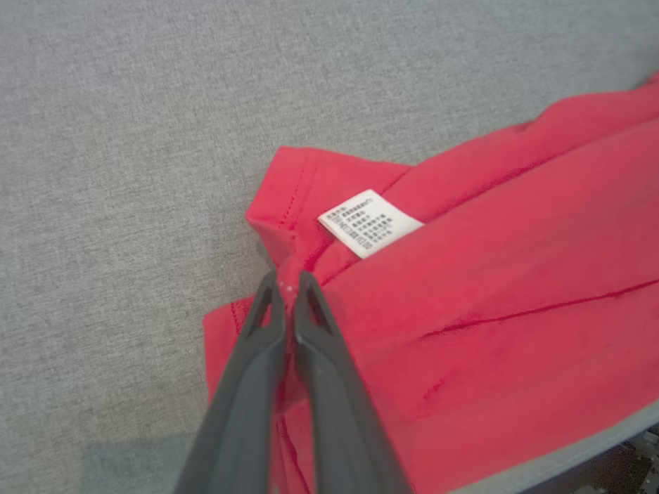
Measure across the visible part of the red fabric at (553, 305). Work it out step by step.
True size ≈ 14.6 cm
Edge pixels: (502, 130), (591, 433)
Apparent size = √((591 − 502)² + (433 − 130)²) = 316 px
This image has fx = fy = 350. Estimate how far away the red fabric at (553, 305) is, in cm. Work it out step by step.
Depth = focal length × true size ÷ apparent size = 350 × 14.6 ÷ 316 = 16.2 cm
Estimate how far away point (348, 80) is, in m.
0.177
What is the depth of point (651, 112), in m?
0.170
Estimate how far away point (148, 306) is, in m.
0.147
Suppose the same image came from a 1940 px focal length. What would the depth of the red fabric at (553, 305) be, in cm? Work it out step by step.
Depth = focal length × true size ÷ apparent size = 1940 × 14.6 ÷ 316 = 89.6 cm
